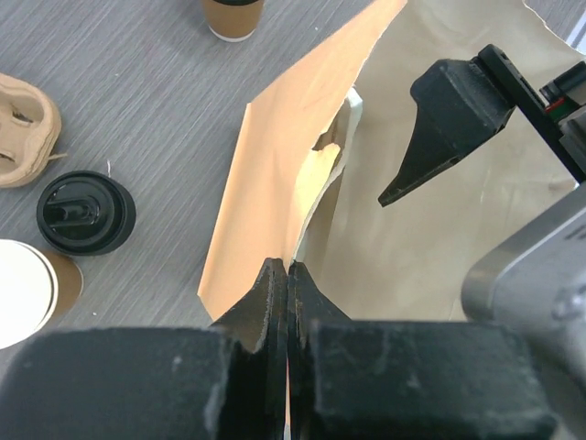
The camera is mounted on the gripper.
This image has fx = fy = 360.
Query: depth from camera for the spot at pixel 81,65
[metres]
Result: The spot at pixel 81,65 lies at roughly 0.409 m from the camera.
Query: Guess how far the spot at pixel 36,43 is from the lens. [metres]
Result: Seen from the camera, the spot at pixel 36,43 lies at a depth of 0.403 m.
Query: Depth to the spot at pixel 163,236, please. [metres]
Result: The scene depth at the spot at pixel 163,236 is 0.408 m.
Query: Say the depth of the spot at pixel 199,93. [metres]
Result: The spot at pixel 199,93 lies at roughly 0.428 m from the camera.
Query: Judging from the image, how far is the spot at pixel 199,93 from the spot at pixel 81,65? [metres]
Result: Straight-line distance, the spot at pixel 199,93 to the spot at pixel 81,65: 0.136 m.
